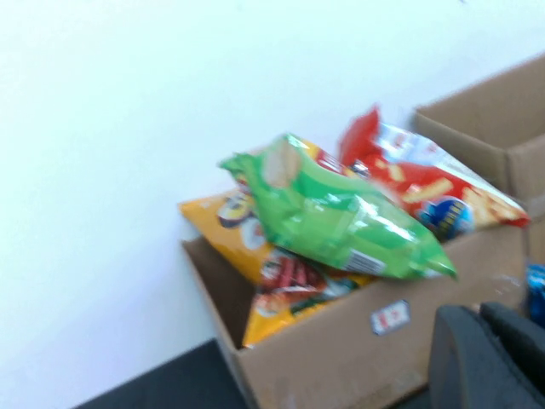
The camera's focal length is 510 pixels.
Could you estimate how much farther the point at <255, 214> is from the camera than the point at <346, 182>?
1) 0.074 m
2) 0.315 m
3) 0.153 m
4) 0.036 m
1
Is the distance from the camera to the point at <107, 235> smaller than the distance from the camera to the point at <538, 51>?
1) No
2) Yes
2
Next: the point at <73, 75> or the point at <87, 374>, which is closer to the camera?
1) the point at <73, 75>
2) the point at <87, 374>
1
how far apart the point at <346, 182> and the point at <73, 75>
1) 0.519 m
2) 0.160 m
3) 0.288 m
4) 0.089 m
3
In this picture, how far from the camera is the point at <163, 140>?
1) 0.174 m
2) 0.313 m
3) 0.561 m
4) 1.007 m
3
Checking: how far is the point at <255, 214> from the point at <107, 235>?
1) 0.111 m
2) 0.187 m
2
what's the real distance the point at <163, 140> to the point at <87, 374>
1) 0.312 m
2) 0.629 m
1
